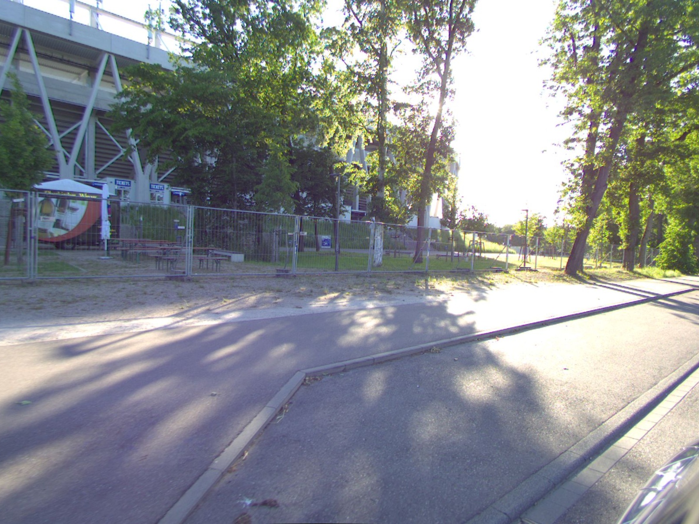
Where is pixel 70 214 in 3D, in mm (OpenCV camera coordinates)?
(-14448, -2360, 21499)

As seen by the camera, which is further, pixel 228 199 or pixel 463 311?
pixel 228 199

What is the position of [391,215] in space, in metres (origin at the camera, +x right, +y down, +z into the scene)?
(1.99, -2.16, 20.95)

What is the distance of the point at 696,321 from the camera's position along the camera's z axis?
10.5 meters

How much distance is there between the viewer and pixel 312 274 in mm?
14564

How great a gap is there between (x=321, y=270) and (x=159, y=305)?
9557mm

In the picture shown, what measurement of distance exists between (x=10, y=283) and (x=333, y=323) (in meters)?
7.39

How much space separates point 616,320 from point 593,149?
17393mm

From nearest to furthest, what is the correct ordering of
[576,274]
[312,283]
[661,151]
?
[312,283] < [576,274] < [661,151]

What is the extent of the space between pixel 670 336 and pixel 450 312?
3.95m

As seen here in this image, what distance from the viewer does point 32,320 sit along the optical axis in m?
5.89

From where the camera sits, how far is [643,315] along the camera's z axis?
10859mm

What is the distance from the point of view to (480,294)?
1224 centimetres

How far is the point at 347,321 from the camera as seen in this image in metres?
7.31

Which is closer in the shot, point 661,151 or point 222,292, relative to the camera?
point 222,292

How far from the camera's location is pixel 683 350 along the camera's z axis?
7.42 m

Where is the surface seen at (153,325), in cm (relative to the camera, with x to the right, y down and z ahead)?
(-286, 89, 618)

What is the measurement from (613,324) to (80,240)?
76.5 ft

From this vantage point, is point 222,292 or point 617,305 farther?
point 617,305

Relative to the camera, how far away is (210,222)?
2429 centimetres

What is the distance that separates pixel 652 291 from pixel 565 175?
9499 millimetres

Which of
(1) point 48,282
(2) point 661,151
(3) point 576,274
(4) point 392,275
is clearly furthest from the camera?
(2) point 661,151

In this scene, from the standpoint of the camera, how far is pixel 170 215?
4758 cm
